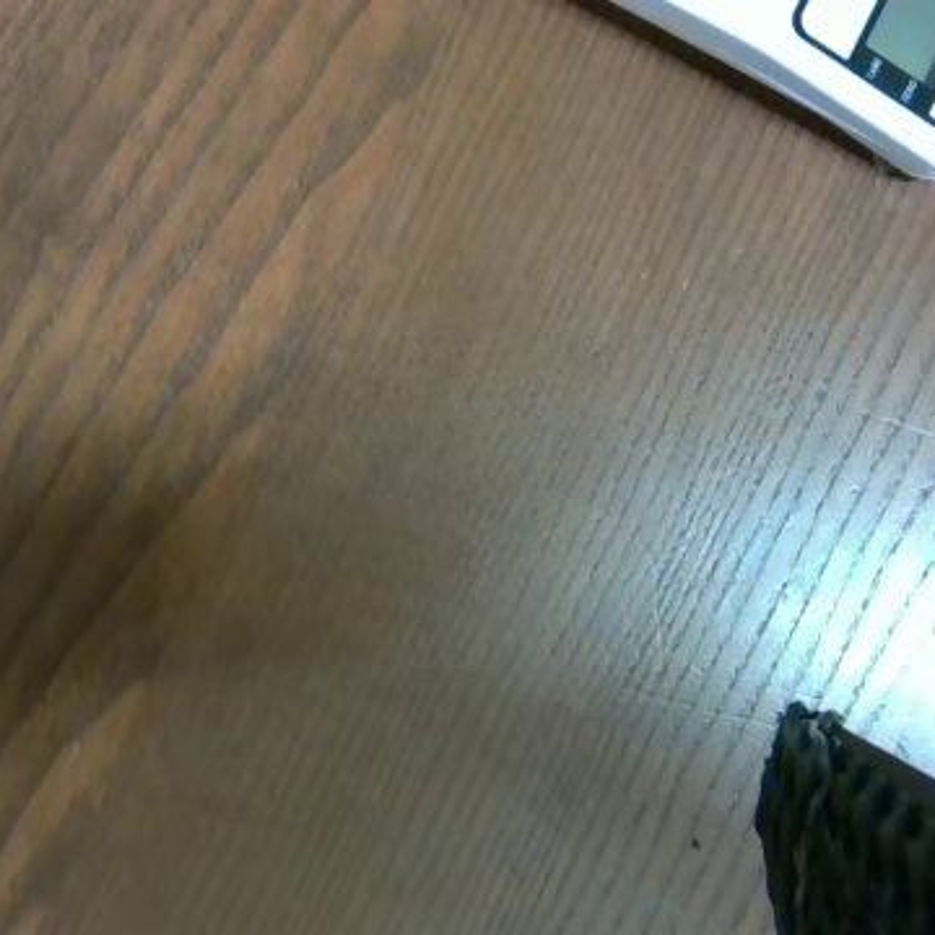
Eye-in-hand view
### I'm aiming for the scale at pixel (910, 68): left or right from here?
right

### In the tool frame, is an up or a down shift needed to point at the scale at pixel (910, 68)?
up

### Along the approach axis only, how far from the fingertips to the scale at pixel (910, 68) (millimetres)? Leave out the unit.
152

